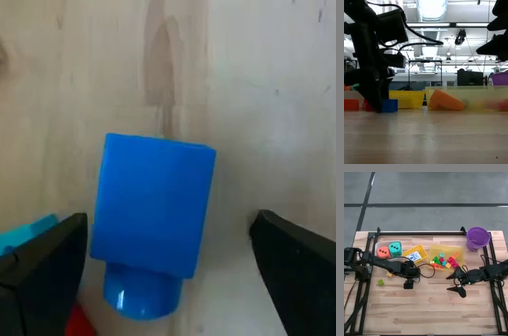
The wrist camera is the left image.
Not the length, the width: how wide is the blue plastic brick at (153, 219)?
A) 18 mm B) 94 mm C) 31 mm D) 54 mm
C)
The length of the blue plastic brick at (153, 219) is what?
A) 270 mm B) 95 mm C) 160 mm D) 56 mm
D)
